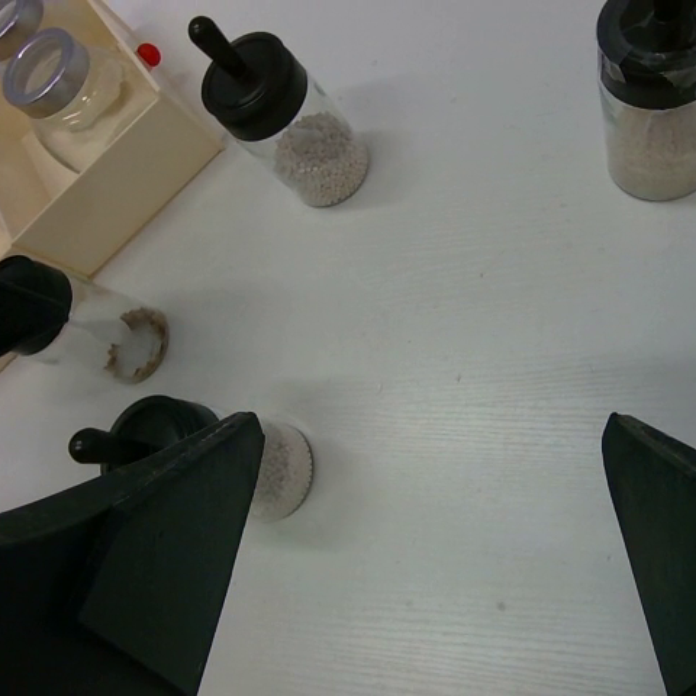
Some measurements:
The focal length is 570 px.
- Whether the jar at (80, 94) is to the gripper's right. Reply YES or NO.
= NO
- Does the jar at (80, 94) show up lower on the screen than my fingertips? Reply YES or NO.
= NO
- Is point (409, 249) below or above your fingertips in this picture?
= above
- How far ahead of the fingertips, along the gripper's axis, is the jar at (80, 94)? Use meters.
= 0.331
